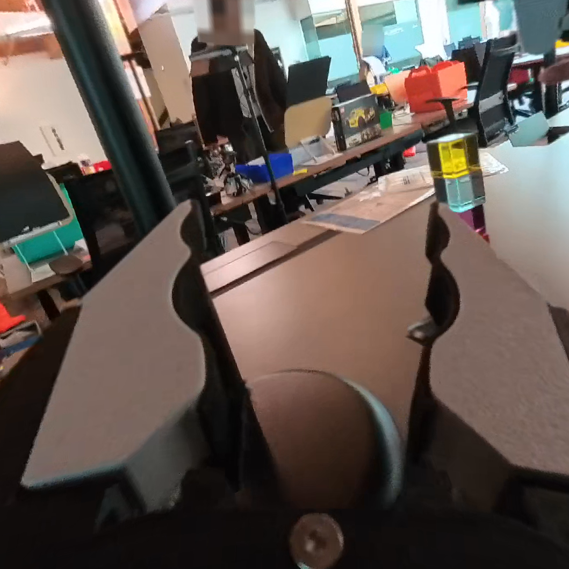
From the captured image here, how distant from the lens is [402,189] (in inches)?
40.36

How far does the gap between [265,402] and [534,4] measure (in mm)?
400

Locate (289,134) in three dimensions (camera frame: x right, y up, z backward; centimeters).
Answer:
(4.0, 85.1, -235.4)

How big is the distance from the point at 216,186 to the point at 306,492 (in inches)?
92.93

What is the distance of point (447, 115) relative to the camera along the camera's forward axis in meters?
2.69

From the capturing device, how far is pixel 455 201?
284mm

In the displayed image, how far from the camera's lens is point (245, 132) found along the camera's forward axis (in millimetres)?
2194

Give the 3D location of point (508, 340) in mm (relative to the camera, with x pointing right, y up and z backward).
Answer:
(43, -10, -80)

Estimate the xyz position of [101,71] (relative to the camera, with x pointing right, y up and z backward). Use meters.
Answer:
(-0.101, 0.121, -0.242)

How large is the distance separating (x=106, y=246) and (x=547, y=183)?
4.352ft

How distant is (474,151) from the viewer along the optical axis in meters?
0.27

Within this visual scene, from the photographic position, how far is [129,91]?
25.4 centimetres

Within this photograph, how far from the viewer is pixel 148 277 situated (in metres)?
0.10

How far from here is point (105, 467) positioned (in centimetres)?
6.6

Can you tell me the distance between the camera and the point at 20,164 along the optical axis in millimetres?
1868
